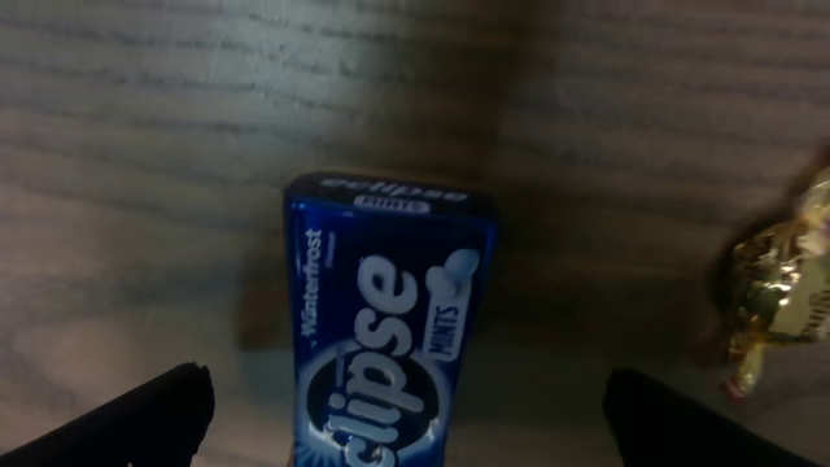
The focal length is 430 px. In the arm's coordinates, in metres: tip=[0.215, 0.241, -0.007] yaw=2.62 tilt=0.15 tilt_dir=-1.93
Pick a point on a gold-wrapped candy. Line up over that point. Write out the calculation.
Gold-wrapped candy: at (778, 278)
Spot straight below the gripper: (414, 367)
Offset right in the image ≈ 0.075 m
Offset up in the image ≈ 0.026 m
Image right, in the arm's axes = (cos(yaw), sin(yaw)) = (cos(2.62), sin(2.62)) = (-0.867, 0.498)
Image up, in the arm's axes = (-sin(yaw), cos(yaw)) = (-0.498, -0.867)
Move = offset right × image right + offset up × image up = 0.075 × (-0.867, 0.498) + 0.026 × (-0.498, -0.867) = (-0.078, 0.015) m
Goal = tip + move = (0.215, 0.241) + (-0.078, 0.015) = (0.137, 0.256) m
Length of the move = √((-0.078)² + 0.015²) = 0.079 m
Already lined up (within 0.02 m)? 0.079 ≥ 0.02, so no
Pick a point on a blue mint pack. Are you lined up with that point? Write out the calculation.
Blue mint pack: at (387, 326)
Spot straight below the gripper: (414, 367)
Offset right in the image ≈ -0.005 m
Offset up in the image ≈ 0.020 m
Image right, in the arm's axes = (cos(yaw), sin(yaw)) = (cos(2.62), sin(2.62)) = (-0.867, 0.498)
Image up, in the arm's axes = (-sin(yaw), cos(yaw)) = (-0.498, -0.867)
Move = offset right × image right + offset up × image up = -0.005 × (-0.867, 0.498) + 0.020 × (-0.498, -0.867) = (-0.006, -0.020) m
Goal = tip + move = (0.215, 0.241) + (-0.006, -0.020) = (0.209, 0.221) m
Length of the move = √((-0.006)² + (-0.020)²) = 0.021 m
Lined up (within 0.02 m)? 0.021 ≥ 0.02, so no
